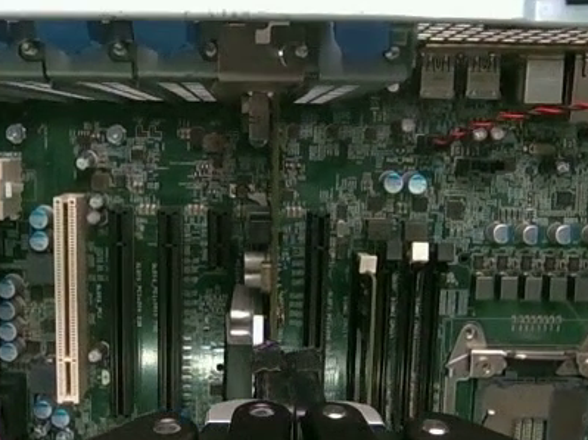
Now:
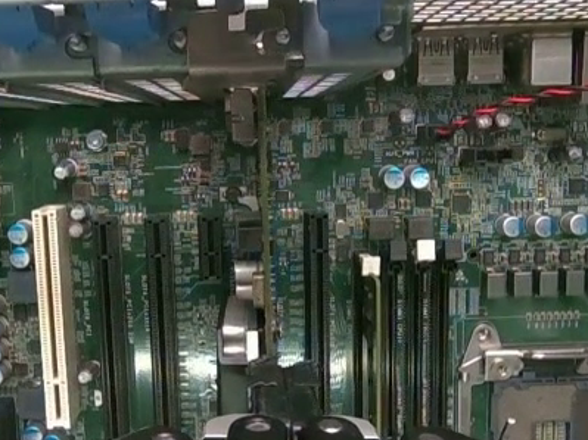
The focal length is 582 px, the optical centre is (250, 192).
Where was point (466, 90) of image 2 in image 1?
[464, 104]
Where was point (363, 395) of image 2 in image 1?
[355, 386]
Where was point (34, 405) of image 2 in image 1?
[45, 380]
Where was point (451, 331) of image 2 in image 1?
[440, 330]
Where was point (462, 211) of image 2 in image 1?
[455, 217]
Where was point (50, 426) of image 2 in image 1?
[60, 400]
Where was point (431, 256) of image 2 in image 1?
[424, 258]
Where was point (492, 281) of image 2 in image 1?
[481, 284]
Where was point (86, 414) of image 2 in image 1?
[93, 391]
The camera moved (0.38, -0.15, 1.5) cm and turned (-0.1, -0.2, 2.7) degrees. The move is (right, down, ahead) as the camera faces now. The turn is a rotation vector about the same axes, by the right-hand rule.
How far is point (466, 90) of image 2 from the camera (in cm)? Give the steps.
In image 1: (464, 104)
Lens distortion: small
Corrected for the turn = (464, 104) rotated by (0.1, 0.2, -2.7) degrees = (462, 93)
Parallax in x = 462 - 466 = -4 px, too small to triangulate
Depth by eye ≈ 22.1 cm
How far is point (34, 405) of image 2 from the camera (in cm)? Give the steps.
In image 1: (45, 380)
Lens distortion: small
Corrected for the turn = (45, 380) rotated by (0.1, 0.2, -2.7) degrees = (56, 388)
Parallax in x = 56 - 34 = 22 px
Pixels from centre = 56 - 250 = -194 px
Depth = (focal length · move right - pixels from centre · move ahead) / parallax = (582 · 0.38 - (-194) · 1.5) / 22 = (221.16 - (-291)) / 22 = 512.16 / 22 = 23.3 cm
